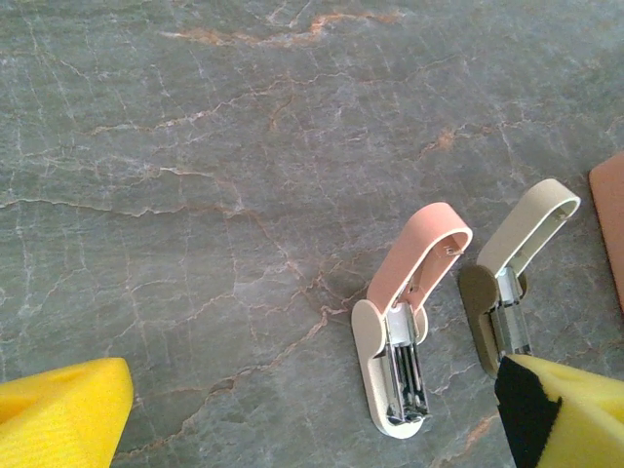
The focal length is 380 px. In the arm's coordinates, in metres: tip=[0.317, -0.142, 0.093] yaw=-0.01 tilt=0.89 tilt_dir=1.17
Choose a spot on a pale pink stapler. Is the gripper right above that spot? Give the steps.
Pale pink stapler: at (404, 332)
Going straight down, the gripper lands at: (232, 376)
Error right in the image ≈ 0.075 m
Error up in the image ≈ 0.019 m
Image right, in the arm's axes = (cos(yaw), sin(yaw)) = (cos(-0.01), sin(-0.01)) = (1.000, -0.010)
Image up, in the arm's axes = (-sin(yaw), cos(yaw)) = (0.010, 1.000)
Move = error right · image right + error up · image up = 0.075 · (1.000, -0.010) + 0.019 · (0.010, 1.000) = (0.075, 0.018) m
New position = tip + move = (0.317, -0.142) + (0.075, 0.018) = (0.392, -0.124) m
Distance to move = √(0.075² + 0.018²) = 0.077 m
Lined up (within 0.02 m)? 0.077 ≥ 0.02, so no
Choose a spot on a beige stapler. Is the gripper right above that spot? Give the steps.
Beige stapler: at (512, 283)
Going straight down, the gripper lands at: (232, 376)
Error right in the image ≈ 0.147 m
Error up in the image ≈ 0.047 m
Image right, in the arm's axes = (cos(yaw), sin(yaw)) = (cos(-0.01), sin(-0.01)) = (1.000, -0.010)
Image up, in the arm's axes = (-sin(yaw), cos(yaw)) = (0.010, 1.000)
Move = error right · image right + error up · image up = 0.147 · (1.000, -0.010) + 0.047 · (0.010, 1.000) = (0.147, 0.046) m
New position = tip + move = (0.317, -0.142) + (0.147, 0.046) = (0.464, -0.096) m
Distance to move = √(0.147² + 0.046²) = 0.154 m
Lined up (within 0.02 m)? 0.154 ≥ 0.02, so no
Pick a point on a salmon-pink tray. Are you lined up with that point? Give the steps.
Salmon-pink tray: at (609, 219)
Going straight down, the gripper lands at: (232, 376)
Error right in the image ≈ 0.283 m
Error up in the image ≈ 0.111 m
Image right, in the arm's axes = (cos(yaw), sin(yaw)) = (cos(-0.01), sin(-0.01)) = (1.000, -0.010)
Image up, in the arm's axes = (-sin(yaw), cos(yaw)) = (0.010, 1.000)
Move = error right · image right + error up · image up = 0.283 · (1.000, -0.010) + 0.111 · (0.010, 1.000) = (0.284, 0.108) m
New position = tip + move = (0.317, -0.142) + (0.284, 0.108) = (0.601, -0.034) m
Distance to move = √(0.284² + 0.108²) = 0.304 m
Lined up (within 0.02 m)? 0.304 ≥ 0.02, so no
